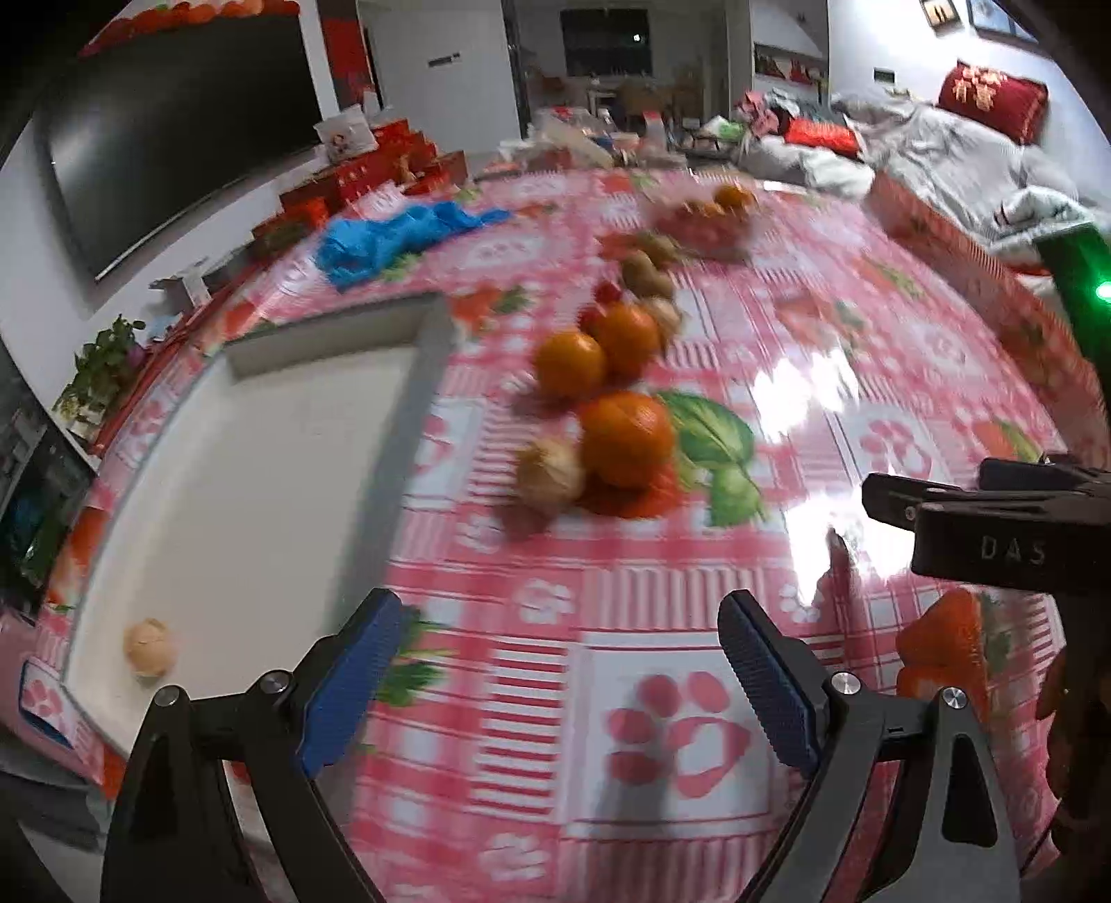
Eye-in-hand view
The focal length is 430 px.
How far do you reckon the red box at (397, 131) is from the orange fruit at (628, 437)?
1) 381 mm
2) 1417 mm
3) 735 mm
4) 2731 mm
4
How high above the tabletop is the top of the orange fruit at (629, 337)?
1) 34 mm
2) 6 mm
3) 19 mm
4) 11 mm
1
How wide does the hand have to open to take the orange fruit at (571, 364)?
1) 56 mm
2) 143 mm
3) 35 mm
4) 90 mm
3
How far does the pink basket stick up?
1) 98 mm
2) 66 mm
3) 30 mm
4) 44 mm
4
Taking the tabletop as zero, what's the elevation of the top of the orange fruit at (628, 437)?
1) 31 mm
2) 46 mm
1
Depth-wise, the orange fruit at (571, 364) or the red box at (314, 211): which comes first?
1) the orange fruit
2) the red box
1
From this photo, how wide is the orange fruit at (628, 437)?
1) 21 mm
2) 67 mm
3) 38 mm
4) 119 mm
3
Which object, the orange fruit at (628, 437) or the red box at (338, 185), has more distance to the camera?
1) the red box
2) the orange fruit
1
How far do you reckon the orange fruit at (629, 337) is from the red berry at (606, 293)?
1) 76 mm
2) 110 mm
1
